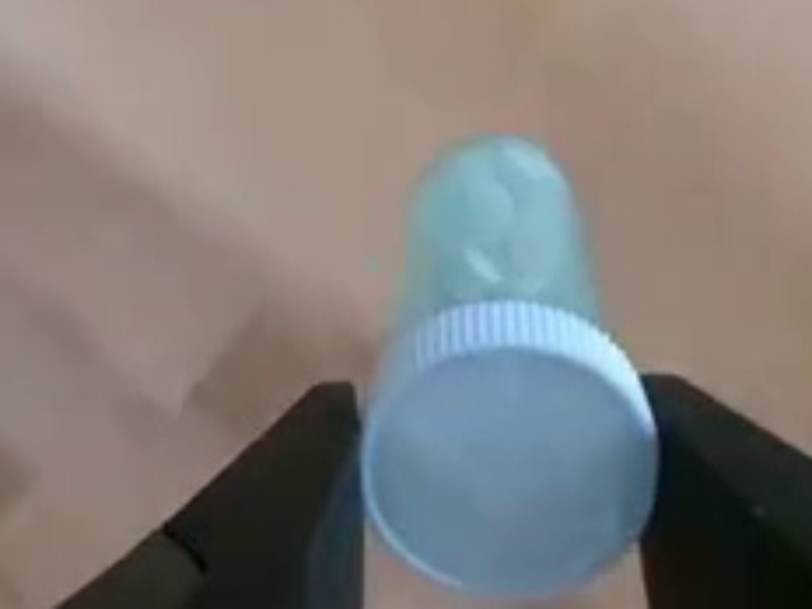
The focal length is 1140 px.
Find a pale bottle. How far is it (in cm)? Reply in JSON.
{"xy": [491, 390], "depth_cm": 9.5}
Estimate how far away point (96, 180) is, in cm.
34.4
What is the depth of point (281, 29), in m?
0.347
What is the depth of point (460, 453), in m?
0.096
